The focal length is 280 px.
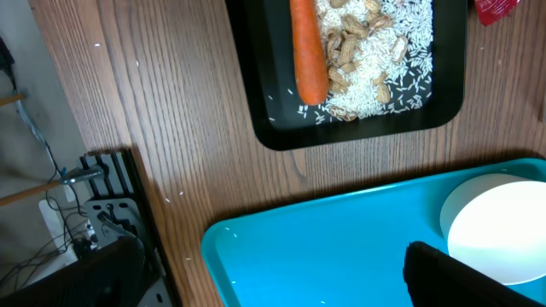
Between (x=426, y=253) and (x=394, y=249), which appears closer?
(x=426, y=253)

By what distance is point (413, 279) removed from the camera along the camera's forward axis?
0.090 meters

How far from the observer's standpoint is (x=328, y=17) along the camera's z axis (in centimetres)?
24.9

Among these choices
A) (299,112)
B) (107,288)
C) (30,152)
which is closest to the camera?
(107,288)

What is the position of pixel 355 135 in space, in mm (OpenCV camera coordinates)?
(79, -18, 270)

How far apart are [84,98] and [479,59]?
41.6 centimetres

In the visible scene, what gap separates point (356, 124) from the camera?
0.283m

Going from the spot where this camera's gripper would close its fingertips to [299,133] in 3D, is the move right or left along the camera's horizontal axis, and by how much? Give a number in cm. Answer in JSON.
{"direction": "right", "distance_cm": 2.8}

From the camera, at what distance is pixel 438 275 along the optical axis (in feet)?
0.251

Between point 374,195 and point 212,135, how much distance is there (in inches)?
7.80

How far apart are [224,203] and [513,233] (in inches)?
12.34

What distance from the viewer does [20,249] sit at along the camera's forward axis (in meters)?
1.370

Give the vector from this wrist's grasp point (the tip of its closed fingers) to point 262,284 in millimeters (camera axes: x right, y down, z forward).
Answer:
(-15, 146, 286)

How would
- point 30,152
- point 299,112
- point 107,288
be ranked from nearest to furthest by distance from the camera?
point 107,288 → point 299,112 → point 30,152

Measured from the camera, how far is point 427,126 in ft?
0.828

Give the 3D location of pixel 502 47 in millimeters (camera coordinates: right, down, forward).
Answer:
(213, -100, 256)

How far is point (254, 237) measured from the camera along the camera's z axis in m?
0.355

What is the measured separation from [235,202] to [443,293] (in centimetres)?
28.4

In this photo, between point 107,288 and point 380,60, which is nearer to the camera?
point 107,288

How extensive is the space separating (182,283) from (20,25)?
4.005 ft

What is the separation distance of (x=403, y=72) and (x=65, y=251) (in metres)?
1.651

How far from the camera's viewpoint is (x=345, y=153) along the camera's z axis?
30.7cm

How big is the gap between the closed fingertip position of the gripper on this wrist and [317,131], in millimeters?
207

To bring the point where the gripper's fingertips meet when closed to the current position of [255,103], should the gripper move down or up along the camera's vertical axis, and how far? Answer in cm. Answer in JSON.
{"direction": "up", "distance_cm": 8.3}

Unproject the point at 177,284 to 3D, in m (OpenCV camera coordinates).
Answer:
(-0.139, 0.189, 0.399)

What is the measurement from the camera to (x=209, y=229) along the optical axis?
344 mm
